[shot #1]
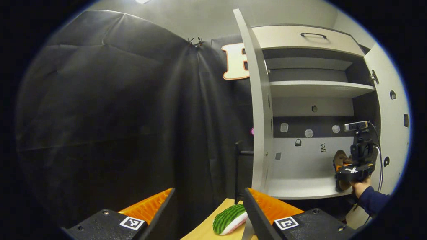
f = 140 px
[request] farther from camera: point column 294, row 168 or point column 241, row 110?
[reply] point column 241, row 110
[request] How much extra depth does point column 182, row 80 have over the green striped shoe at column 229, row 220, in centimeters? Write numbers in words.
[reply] thirty-three centimetres
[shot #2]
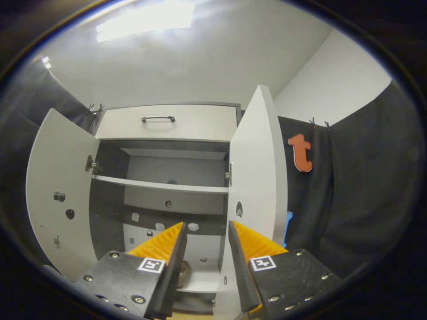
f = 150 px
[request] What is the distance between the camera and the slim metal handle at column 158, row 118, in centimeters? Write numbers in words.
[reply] forty-one centimetres
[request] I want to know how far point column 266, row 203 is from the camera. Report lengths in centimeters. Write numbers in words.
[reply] fourteen centimetres
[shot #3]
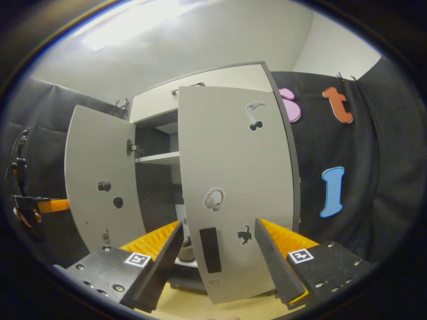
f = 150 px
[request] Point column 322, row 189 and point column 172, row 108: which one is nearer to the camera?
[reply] point column 172, row 108
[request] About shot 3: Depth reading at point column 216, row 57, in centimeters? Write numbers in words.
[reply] one hundred thirty-one centimetres
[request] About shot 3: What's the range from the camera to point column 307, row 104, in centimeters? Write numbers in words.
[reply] fifty-six centimetres
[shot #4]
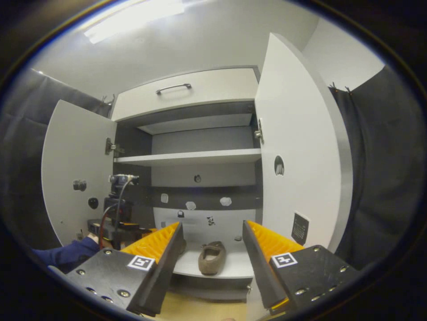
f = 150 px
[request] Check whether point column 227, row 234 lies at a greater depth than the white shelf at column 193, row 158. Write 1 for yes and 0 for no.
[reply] 1
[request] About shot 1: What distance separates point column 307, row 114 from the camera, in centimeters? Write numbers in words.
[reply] fifty-three centimetres
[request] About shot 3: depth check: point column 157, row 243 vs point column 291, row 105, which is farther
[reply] point column 291, row 105
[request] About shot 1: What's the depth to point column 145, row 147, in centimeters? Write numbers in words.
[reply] fifty-eight centimetres
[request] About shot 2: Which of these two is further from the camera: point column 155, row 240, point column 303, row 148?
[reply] point column 303, row 148
